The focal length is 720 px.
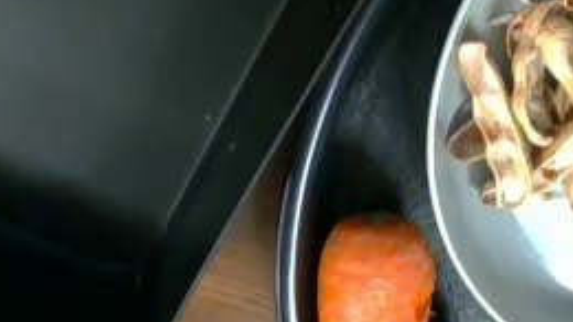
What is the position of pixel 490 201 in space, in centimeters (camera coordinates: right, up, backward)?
(6.0, -1.2, -20.7)

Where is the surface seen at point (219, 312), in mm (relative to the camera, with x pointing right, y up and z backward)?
(-22, -50, -242)

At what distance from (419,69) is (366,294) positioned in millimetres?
64

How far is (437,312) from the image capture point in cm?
23.7

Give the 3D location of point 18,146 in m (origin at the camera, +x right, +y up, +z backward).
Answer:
(-0.077, 0.004, -0.212)

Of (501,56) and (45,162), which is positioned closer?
(501,56)

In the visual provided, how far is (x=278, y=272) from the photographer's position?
8.28 inches

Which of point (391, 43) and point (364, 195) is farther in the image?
point (364, 195)

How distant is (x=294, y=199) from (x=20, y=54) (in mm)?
85

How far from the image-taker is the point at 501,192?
0.656ft

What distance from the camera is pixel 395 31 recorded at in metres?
0.19

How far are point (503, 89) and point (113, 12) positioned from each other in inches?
4.20

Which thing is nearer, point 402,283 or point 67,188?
point 402,283

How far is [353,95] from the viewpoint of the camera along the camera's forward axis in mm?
197

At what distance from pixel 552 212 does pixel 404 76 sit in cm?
6.3

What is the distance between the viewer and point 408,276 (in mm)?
196

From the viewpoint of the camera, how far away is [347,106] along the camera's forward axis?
0.20m

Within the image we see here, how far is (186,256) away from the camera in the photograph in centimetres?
21.2

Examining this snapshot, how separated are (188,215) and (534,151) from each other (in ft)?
0.34

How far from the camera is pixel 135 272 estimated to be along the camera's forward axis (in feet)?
0.75
